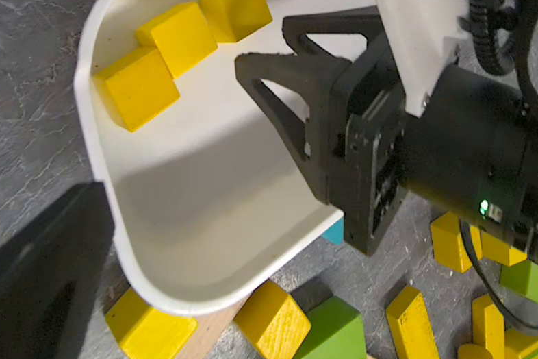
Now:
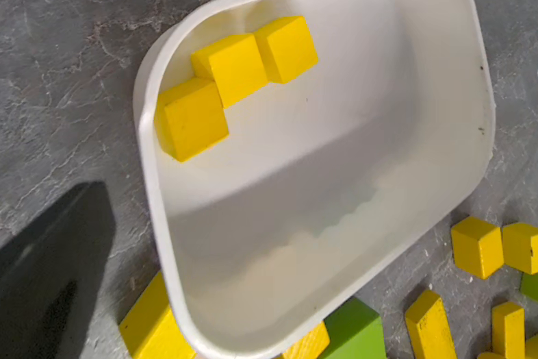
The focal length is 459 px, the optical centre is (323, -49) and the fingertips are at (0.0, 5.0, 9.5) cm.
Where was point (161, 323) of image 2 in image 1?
[146, 317]
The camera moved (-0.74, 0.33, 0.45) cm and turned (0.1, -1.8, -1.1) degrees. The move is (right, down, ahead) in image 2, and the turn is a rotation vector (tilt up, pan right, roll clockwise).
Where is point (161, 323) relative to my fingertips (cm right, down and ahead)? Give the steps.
Match in image 1: (146, 317)
Lens distortion: small, but non-square pixels can throw off triangulation
Depth by eye ≈ 22.2 cm
Right of the camera ≈ -7.9 cm
Down from the camera ≈ 16.9 cm
Offset = (right, down, depth) − fingertips = (-7.9, 16.9, 22.2) − (0.0, 5.0, 9.5) = (-7.9, 11.9, 12.7) cm
Between the fingers? no
